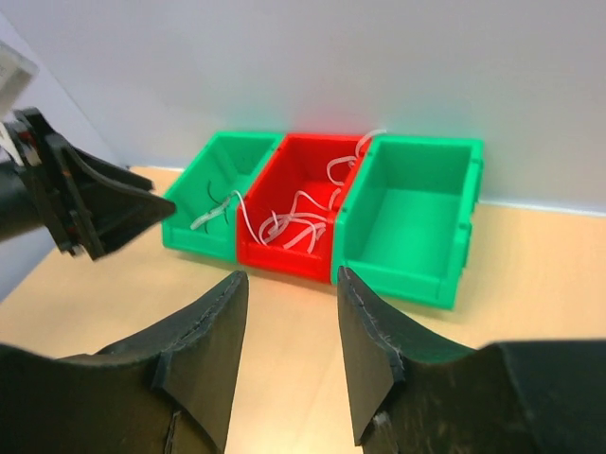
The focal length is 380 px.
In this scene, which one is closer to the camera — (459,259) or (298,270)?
(459,259)

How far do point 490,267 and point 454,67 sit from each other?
0.20m

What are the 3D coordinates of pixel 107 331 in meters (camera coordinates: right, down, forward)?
(-0.243, 0.125, 0.457)

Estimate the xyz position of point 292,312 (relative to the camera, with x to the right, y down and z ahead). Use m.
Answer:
(-0.014, 0.090, 0.407)

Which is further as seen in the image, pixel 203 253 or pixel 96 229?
pixel 203 253

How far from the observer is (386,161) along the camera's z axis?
0.45m

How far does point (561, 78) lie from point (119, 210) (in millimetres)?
390

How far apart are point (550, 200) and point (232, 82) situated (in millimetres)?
401

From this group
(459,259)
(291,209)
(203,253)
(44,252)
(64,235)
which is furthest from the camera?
(44,252)

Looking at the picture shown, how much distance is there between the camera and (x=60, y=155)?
252 millimetres

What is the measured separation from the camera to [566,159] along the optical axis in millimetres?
368

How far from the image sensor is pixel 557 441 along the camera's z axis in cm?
2.9

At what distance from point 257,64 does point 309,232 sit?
0.688 ft

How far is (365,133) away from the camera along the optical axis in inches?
17.72

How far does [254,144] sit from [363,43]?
21.2cm

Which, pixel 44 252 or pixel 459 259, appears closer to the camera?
pixel 459 259

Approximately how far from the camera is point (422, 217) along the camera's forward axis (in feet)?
1.45

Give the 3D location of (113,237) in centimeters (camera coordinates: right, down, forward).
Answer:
(-16.1, 0.7, 31.2)

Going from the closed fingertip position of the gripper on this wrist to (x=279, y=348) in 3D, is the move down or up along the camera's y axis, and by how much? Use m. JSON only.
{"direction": "down", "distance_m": 0.102}

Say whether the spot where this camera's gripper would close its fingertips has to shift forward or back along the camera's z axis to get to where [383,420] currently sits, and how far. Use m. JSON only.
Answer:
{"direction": "back", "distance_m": 0.086}

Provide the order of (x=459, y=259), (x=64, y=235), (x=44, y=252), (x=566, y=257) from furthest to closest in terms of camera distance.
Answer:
(x=44, y=252)
(x=566, y=257)
(x=459, y=259)
(x=64, y=235)

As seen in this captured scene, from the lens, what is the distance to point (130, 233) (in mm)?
321

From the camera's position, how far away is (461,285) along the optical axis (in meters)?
0.38

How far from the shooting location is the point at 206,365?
8.3 cm

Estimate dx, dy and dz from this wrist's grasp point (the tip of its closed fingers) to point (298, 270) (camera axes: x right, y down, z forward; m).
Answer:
(-0.001, 0.025, 0.251)

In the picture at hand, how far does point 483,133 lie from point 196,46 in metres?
0.35

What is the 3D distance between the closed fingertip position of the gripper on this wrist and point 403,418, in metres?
0.10
